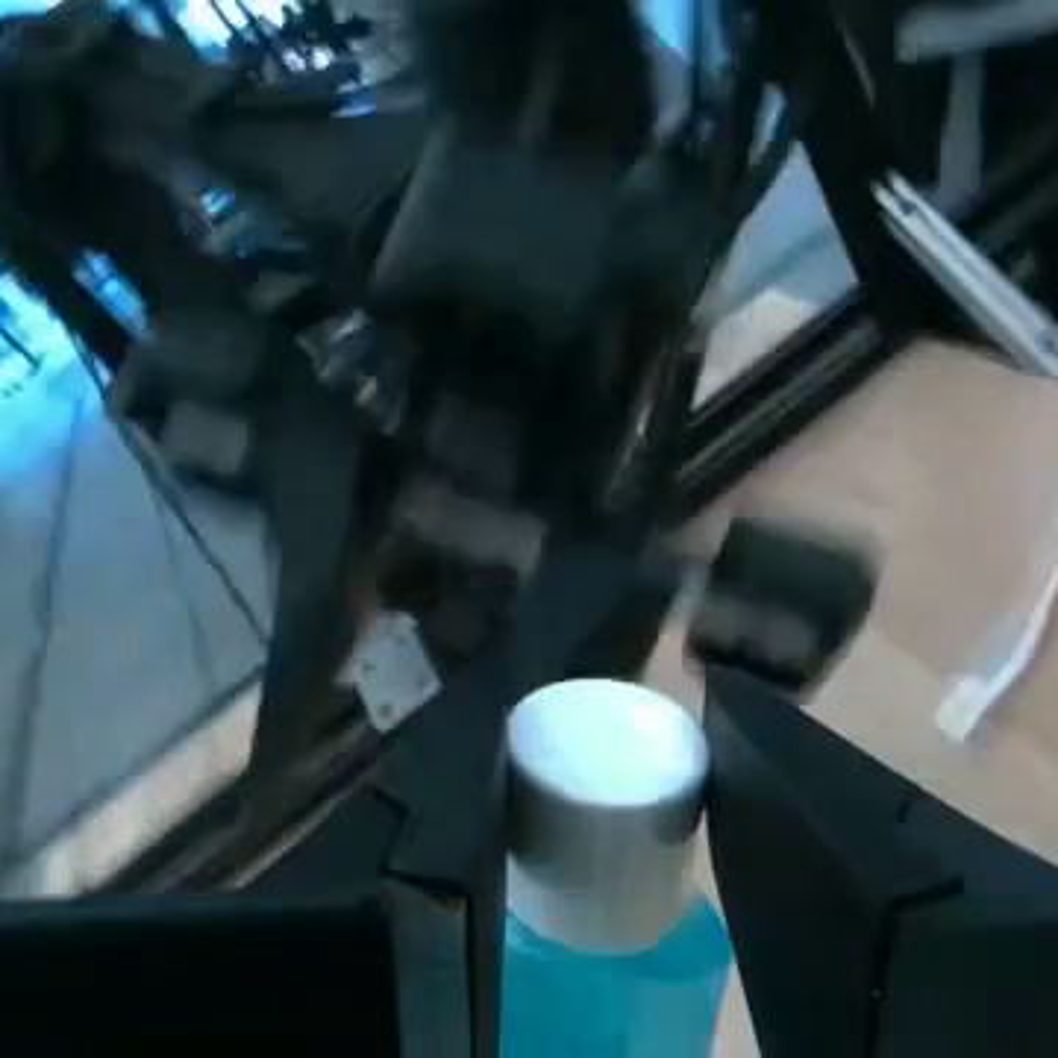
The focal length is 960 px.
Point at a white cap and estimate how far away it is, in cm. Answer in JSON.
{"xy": [606, 739], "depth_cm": 9.4}
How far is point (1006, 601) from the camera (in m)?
0.449
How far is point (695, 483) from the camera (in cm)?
61.9
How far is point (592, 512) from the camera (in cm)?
21.2
